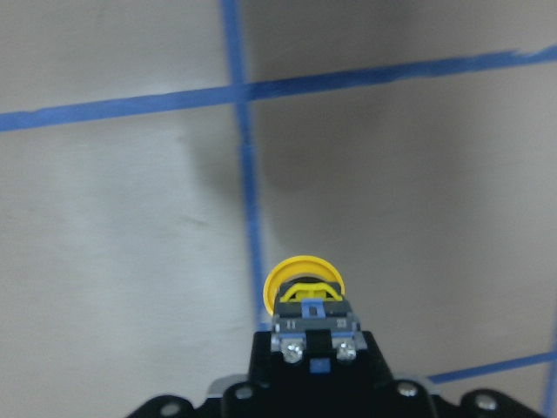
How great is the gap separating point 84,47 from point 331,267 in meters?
0.182

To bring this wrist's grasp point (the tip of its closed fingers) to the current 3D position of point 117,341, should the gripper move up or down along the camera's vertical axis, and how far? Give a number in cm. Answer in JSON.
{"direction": "down", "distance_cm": 3.4}

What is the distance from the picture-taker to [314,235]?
0.278m

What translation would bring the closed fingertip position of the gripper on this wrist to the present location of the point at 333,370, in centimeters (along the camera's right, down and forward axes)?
(0.4, -0.8, -3.5)

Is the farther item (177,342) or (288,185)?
(177,342)

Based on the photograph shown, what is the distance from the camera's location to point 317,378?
0.395 feet

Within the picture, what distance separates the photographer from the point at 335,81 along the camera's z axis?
0.816 ft

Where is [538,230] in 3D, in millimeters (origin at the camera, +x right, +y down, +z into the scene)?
(192, 15, 300)

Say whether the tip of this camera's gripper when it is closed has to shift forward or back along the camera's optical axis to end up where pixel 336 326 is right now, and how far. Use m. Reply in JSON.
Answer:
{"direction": "back", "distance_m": 0.023}

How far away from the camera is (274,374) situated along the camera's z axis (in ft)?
0.397

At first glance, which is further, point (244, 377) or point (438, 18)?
point (438, 18)

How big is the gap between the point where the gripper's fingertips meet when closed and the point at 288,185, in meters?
0.128

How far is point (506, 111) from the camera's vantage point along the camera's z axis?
26.9 centimetres

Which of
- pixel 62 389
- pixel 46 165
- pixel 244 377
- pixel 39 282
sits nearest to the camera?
pixel 244 377

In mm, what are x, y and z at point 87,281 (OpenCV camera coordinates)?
(-127, 47, 265)

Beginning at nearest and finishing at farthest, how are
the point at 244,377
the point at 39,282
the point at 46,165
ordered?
the point at 244,377
the point at 46,165
the point at 39,282

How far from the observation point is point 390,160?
26.9 centimetres

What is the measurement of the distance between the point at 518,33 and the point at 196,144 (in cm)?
21.4

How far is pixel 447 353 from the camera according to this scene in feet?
1.062

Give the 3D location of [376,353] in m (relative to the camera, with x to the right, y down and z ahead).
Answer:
(0.031, 0.046, 0.129)

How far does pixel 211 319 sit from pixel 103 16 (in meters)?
0.201

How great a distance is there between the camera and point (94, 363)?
28.4cm

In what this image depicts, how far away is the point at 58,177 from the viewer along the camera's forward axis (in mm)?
244

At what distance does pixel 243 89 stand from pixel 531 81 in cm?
18.9

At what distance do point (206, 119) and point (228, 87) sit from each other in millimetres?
23

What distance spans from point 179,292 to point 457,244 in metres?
0.201

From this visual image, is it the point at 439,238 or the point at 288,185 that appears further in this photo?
the point at 439,238
